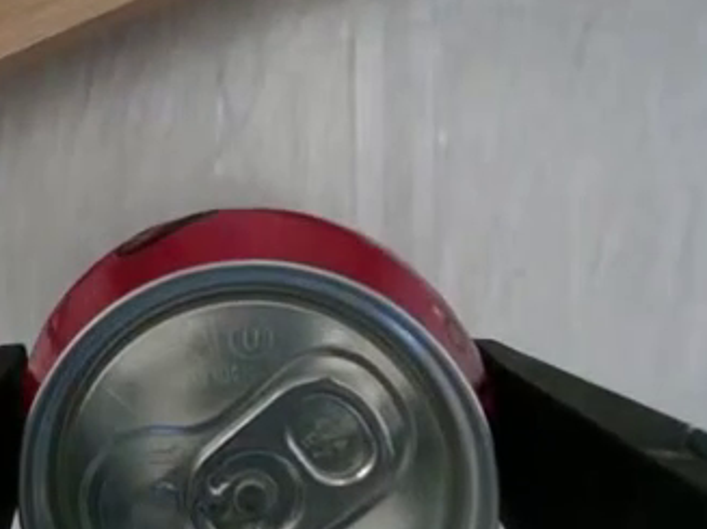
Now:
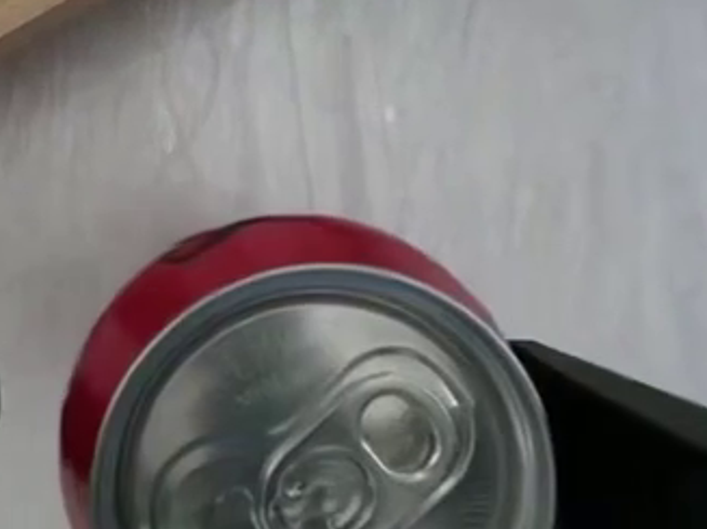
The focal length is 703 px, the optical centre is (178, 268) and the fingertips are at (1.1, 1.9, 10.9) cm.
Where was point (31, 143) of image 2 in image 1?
[128, 112]
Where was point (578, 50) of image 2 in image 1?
[676, 85]
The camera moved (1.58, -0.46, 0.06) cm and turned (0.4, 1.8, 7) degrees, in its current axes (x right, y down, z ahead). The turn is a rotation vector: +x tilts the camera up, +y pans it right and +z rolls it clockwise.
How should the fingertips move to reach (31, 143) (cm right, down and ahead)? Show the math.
In image 1: (128, 112)
Lens distortion: small
Without the rotation = (128, 112) rotated by (-0.4, -1.8, -7) degrees = (87, 125)
Shift in x = 87 - 31 = 56 px
Pixels from centre = 87 - 178 = -91 px
Depth = (focal length * move right - pixels from centre * move ahead) / shift = (703 * 1.58 - (-91) * 0.06) / 56 = (1110.74 - (-5.46)) / 56 = 1116.2 / 56 = 19.9 cm
Right of the camera = (x - centre x) * depth / focal length = (31 - 178) * 19.9 / 703 = -4.2 cm
Down from the camera = (y - centre y) * depth / focal length = (143 - 268) * 19.9 / 703 = -3.5 cm
Offset = (right, down, depth) - fingertips = (-4.2, -3.5, 19.9) - (1.1, 1.9, 10.9) = (-5.3, -5.4, 9.0) cm
Between the fingers? no
